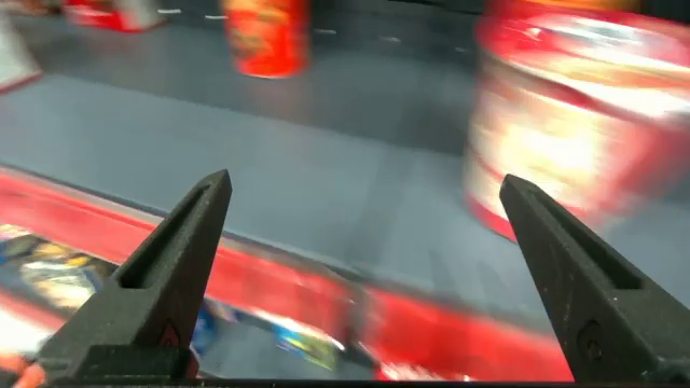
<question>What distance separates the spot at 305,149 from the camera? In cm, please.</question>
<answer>About 27.0 centimeters.</answer>
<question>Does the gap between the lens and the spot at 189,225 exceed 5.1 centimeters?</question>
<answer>Yes.</answer>
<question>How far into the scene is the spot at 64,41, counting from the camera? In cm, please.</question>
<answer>About 43.6 centimeters.</answer>
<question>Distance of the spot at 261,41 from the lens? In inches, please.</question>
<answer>About 13.2 inches.</answer>
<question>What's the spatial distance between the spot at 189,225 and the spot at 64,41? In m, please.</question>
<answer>About 0.500 meters.</answer>
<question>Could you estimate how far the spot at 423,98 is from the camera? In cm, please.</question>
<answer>About 31.3 centimeters.</answer>
